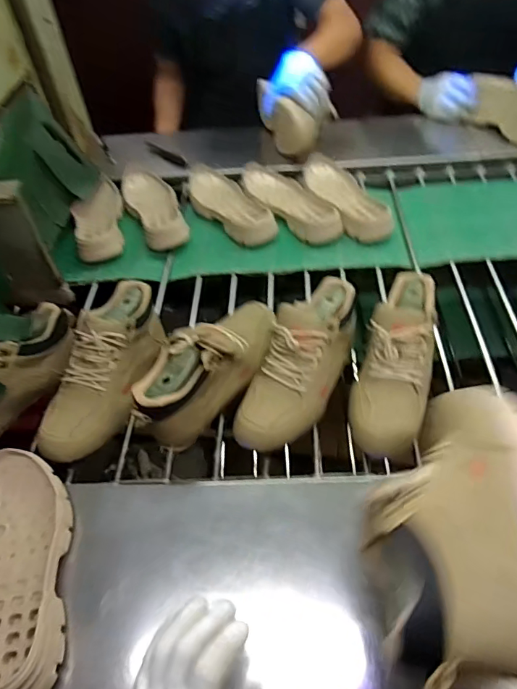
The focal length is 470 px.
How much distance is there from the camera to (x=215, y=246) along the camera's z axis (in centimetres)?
99.8

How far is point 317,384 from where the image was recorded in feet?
2.158

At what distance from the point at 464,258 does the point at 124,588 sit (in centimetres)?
80.6

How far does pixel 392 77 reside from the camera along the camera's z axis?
142.6 cm

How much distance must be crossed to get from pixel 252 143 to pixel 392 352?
100.4 cm

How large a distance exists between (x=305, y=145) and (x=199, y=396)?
0.731 m

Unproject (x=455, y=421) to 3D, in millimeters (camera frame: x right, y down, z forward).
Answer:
(193, 77, 452)

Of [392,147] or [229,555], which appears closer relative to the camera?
[229,555]

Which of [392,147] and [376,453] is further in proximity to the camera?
[392,147]

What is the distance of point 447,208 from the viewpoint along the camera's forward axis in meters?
0.993

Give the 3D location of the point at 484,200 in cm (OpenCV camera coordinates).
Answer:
(45.8, -28.9, 97.7)

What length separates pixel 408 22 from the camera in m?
1.420

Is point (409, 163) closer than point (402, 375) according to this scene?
No

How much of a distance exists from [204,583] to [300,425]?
246 millimetres

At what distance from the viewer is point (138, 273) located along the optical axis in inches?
38.03

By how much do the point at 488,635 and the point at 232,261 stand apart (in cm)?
79.4

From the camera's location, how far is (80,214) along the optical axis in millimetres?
1033

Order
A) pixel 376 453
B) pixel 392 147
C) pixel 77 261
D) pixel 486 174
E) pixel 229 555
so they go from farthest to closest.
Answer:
1. pixel 392 147
2. pixel 486 174
3. pixel 77 261
4. pixel 376 453
5. pixel 229 555

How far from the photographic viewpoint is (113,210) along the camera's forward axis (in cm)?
106.2

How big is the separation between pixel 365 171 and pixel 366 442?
0.775 m

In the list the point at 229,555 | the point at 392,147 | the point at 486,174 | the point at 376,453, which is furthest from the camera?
the point at 392,147

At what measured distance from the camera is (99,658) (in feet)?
1.545

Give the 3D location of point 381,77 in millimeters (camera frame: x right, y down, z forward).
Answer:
(357, -760, 1426)
